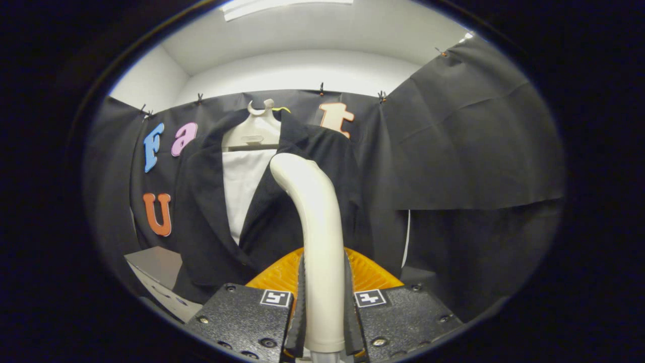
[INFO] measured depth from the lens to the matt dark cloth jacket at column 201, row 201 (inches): 8
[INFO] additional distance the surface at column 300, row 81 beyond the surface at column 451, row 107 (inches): 17
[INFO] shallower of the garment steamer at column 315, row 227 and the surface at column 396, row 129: garment steamer at column 315, row 227
